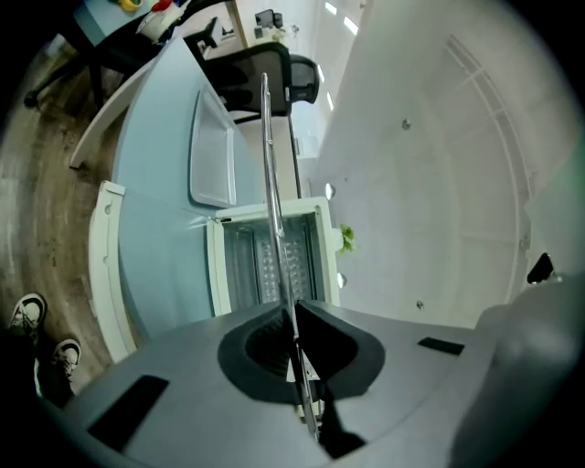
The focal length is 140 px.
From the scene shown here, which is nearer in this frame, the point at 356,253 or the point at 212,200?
the point at 212,200

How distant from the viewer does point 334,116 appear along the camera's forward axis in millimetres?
2515

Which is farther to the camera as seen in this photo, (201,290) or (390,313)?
(390,313)

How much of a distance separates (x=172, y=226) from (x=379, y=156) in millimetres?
4408

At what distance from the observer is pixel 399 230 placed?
2.888 meters

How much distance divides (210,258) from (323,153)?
4835mm

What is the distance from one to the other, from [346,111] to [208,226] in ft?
11.739

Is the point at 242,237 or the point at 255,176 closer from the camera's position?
the point at 242,237

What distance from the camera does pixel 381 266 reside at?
3.548 meters

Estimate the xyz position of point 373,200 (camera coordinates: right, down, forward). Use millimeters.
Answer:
(2348, -961, 3727)

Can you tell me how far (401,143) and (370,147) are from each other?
3.895ft

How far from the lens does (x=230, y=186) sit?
1.310 ft

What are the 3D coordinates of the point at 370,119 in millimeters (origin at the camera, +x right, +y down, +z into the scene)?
(1730, -2584, 2368)

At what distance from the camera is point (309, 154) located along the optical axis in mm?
4855

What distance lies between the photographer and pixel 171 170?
172 mm

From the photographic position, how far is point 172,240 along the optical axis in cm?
17.5

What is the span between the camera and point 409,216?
2573mm

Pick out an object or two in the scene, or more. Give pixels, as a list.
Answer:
- rack [269,154]
